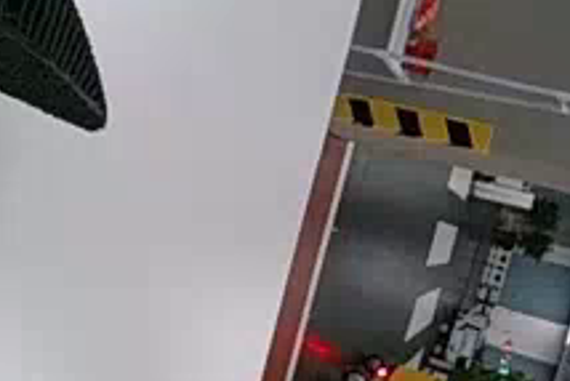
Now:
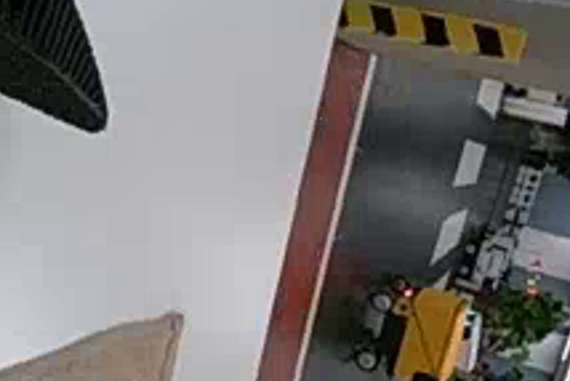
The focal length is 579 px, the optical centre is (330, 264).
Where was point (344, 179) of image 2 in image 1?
[320, 258]
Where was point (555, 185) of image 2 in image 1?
[523, 265]
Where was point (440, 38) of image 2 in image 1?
[414, 129]
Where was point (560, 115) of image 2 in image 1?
[527, 200]
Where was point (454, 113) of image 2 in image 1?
[426, 196]
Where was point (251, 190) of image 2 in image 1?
[244, 282]
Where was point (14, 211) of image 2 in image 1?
[39, 308]
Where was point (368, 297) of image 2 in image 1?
[343, 376]
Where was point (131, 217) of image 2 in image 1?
[138, 310]
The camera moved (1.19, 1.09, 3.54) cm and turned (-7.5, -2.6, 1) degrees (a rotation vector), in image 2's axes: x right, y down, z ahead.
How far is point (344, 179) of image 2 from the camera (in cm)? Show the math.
Same point in image 1: (320, 258)
Lens distortion: small
With the camera's turn undone = (320, 258) rotated by (7.5, 2.6, -1) degrees = (346, 182)
Parallax in y = 182 - 179 = 3 px, too small to triangulate
Depth: about 320.1 cm
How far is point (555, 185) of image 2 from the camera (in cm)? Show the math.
Same point in image 1: (523, 265)
Lens distortion: small
With the camera's turn undone = (523, 265) rotated by (7.5, 2.6, -1) degrees = (554, 184)
Parallax in x = 554 - 555 = -1 px, too small to triangulate
Depth: about 1382.6 cm
